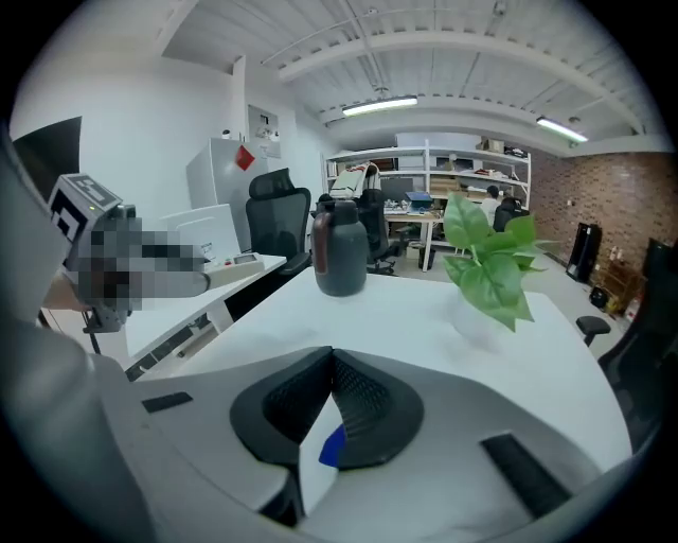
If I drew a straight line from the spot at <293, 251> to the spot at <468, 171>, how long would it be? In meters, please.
3.1
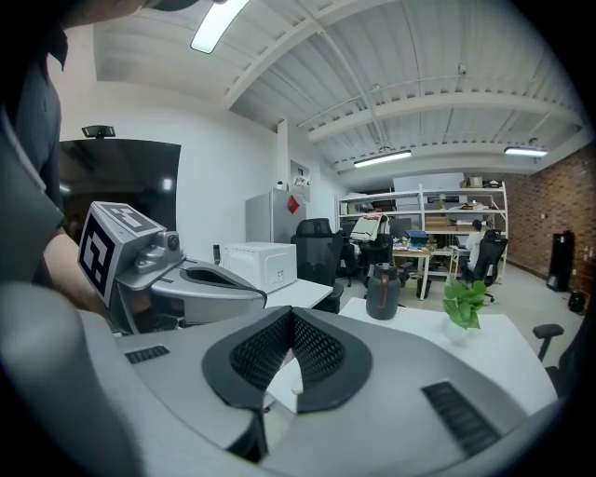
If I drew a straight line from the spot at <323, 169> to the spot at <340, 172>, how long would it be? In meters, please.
1.1
